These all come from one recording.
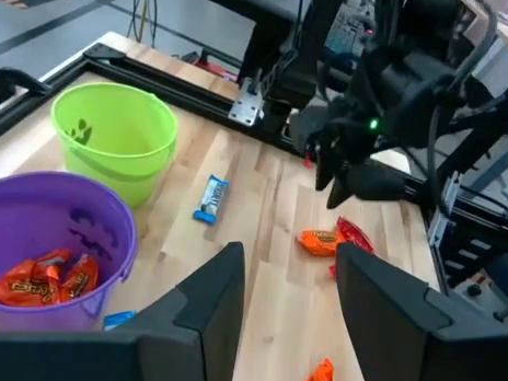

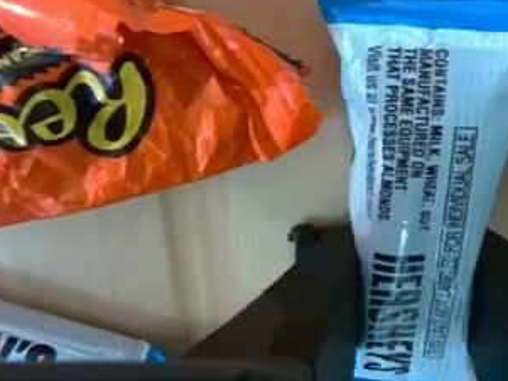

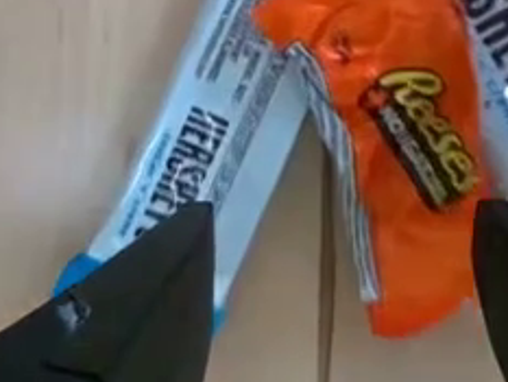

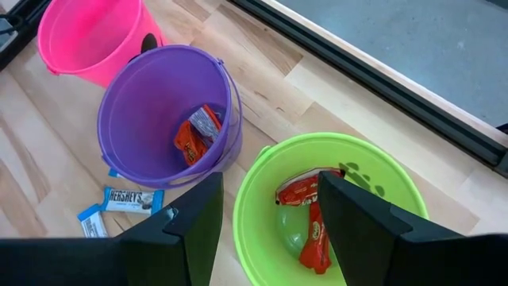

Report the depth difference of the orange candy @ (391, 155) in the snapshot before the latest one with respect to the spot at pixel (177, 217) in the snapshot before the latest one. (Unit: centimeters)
4.4 cm

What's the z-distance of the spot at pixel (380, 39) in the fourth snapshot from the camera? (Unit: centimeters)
122.3 cm

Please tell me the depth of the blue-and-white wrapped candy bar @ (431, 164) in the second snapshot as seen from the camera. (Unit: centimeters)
7.5 cm

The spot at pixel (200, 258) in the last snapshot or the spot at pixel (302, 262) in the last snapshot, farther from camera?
the spot at pixel (302, 262) in the last snapshot

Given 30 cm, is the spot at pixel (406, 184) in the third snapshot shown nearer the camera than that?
yes

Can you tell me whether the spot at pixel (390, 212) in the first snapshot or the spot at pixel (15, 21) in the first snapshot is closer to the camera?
the spot at pixel (390, 212) in the first snapshot

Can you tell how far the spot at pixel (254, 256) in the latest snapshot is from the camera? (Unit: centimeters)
21.9 cm

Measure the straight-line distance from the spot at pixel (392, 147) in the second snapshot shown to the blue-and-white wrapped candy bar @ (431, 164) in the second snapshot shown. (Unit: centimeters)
0.6 cm

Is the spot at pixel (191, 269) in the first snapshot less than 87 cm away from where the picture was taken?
yes

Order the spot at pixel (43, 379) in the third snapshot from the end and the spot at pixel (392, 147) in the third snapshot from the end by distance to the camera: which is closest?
the spot at pixel (43, 379) in the third snapshot from the end

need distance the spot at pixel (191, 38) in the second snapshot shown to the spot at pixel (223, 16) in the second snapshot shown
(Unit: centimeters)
1.6 cm

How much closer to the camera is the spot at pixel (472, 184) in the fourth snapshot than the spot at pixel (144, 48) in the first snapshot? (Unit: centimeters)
51.0 cm

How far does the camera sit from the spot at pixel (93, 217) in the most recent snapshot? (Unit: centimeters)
36.3 cm

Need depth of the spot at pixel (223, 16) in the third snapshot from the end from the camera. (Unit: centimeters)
8.7 cm

